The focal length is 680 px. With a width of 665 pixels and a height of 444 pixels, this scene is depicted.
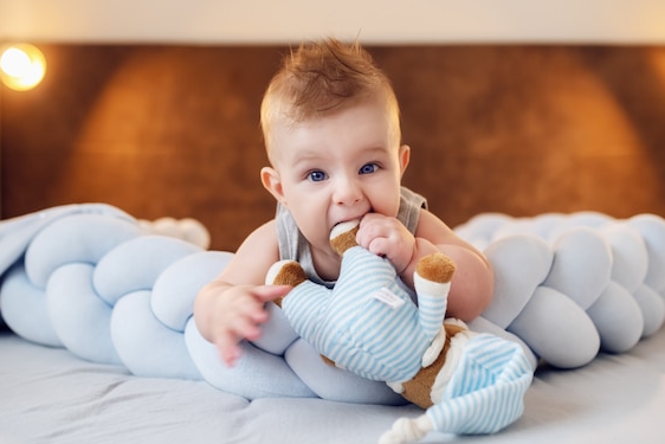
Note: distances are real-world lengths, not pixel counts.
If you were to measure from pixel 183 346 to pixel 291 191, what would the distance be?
0.91 ft

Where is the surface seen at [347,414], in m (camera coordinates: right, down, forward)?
(0.02, 0.23, 0.79)

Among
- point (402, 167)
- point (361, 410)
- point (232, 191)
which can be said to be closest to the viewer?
point (361, 410)

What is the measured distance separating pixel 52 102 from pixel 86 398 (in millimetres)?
2206

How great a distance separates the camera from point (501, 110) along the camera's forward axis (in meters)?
2.73

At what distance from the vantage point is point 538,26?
9.13 feet

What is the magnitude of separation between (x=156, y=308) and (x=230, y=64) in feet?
6.30

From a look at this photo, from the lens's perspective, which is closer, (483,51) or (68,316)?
(68,316)

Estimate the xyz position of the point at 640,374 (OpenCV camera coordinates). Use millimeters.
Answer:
(435, 215, 950)

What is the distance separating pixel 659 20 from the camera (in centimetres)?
279

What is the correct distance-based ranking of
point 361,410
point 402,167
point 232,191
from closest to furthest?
point 361,410 → point 402,167 → point 232,191

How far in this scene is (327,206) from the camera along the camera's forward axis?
2.85 feet

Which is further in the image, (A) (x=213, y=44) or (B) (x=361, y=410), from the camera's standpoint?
(A) (x=213, y=44)

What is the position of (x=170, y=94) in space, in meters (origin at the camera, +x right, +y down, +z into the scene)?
(-0.65, -0.52, 2.74)

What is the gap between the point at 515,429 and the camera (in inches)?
28.4

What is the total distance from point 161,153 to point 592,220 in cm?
175

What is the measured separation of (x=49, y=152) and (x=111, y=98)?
34cm

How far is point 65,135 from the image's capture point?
9.09 ft

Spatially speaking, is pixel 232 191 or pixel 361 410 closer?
pixel 361 410

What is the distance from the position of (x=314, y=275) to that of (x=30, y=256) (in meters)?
0.54

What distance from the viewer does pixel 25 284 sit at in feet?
3.91

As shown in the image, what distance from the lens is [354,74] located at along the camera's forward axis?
878 mm

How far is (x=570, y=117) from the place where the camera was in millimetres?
2730
